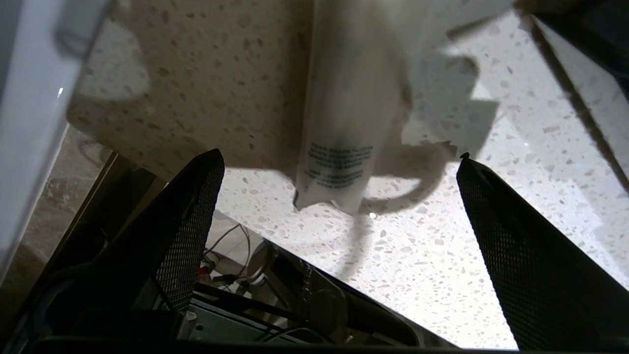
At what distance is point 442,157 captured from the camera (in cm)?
13.8

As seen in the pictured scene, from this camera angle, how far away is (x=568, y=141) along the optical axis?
12.9cm

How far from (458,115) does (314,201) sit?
0.066 meters

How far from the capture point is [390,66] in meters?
0.111

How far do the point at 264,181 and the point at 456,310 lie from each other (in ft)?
0.536

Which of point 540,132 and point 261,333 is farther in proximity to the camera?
point 261,333

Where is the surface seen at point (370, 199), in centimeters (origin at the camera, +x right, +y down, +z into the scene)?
(2.8, 0.9, 15.7)

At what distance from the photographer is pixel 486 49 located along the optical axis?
0.108 m

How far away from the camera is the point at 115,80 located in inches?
4.90

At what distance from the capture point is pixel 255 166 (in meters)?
0.148

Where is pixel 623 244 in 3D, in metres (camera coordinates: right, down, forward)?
(0.163, 0.032, 0.166)

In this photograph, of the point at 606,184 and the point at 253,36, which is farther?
the point at 606,184

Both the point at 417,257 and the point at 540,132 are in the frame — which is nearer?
the point at 540,132

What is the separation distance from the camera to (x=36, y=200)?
0.550 meters

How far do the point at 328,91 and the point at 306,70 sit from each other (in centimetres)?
1.5

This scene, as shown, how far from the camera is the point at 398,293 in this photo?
0.689 ft

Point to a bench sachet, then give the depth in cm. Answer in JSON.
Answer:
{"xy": [344, 128], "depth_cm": 11.4}

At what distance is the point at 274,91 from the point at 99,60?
0.217ft
